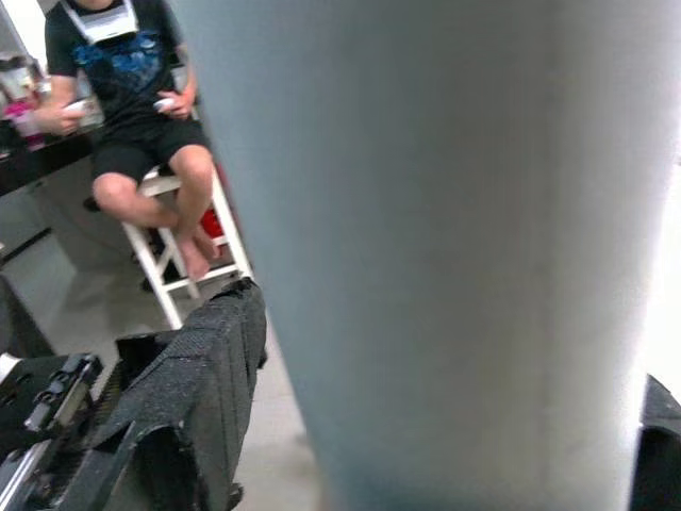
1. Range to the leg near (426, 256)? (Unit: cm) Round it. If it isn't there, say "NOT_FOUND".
~5cm
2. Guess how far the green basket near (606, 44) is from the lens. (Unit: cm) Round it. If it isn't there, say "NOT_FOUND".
NOT_FOUND
